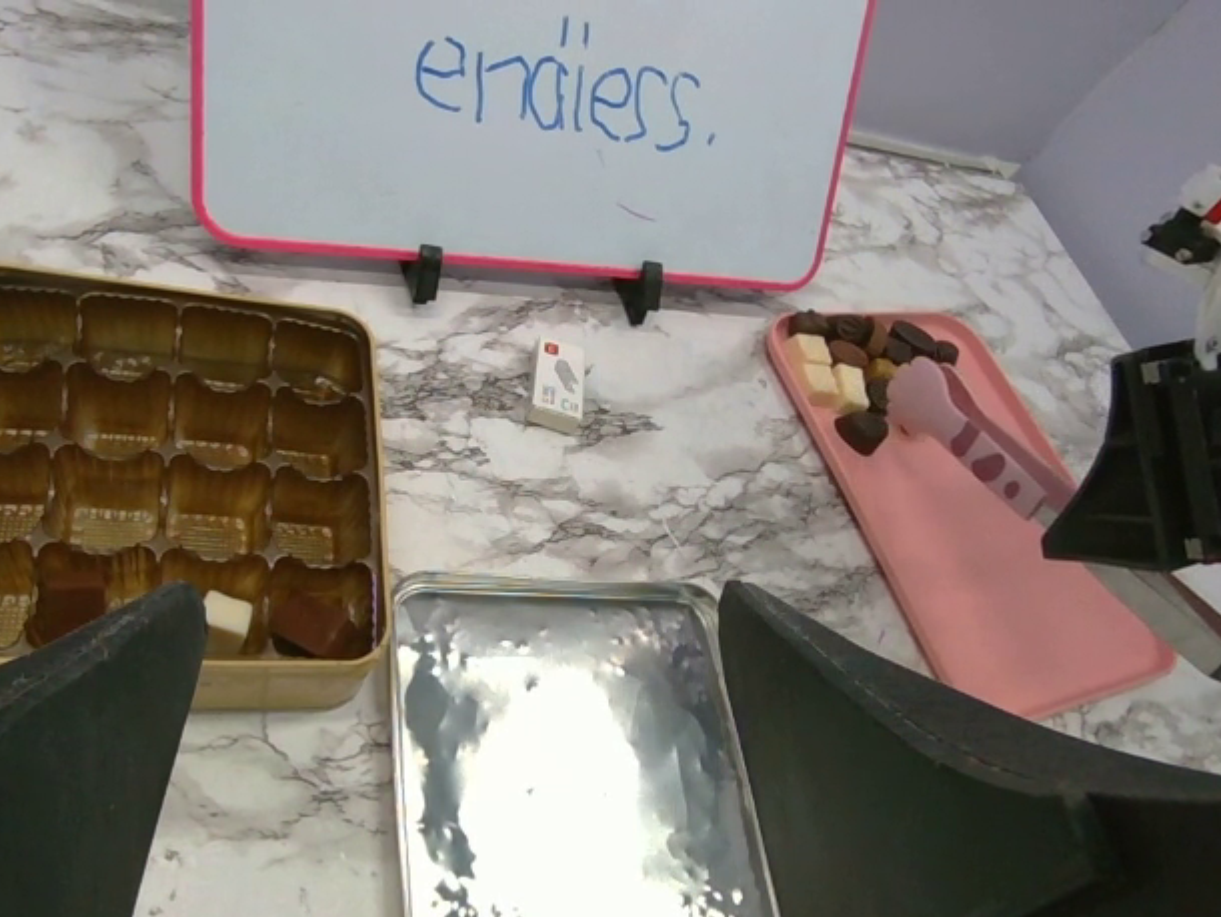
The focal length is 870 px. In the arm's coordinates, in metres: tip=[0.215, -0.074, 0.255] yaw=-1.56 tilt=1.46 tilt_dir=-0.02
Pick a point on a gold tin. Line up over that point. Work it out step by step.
Gold tin: pixel (147, 449)
Where the gripper would land: (278, 862)
Gap right in the image: about -0.081 m
Gap up in the image: about 0.149 m
Image right, in the arm's axes = (cos(yaw), sin(yaw)) = (cos(-1.56), sin(-1.56)) = (0.011, -1.000)
Image up, in the arm's axes = (-sin(yaw), cos(yaw)) = (1.000, 0.011)
Move = gap right * image right + gap up * image up = -0.081 * (0.011, -1.000) + 0.149 * (1.000, 0.011) = (0.148, 0.083) m
Target = tip + move = (0.215, -0.074) + (0.148, 0.083) = (0.363, 0.009) m
Distance to move = sqrt(0.148^2 + 0.083^2) = 0.170 m
Already lined up (within 0.02 m)? 0.170 >= 0.02, so no
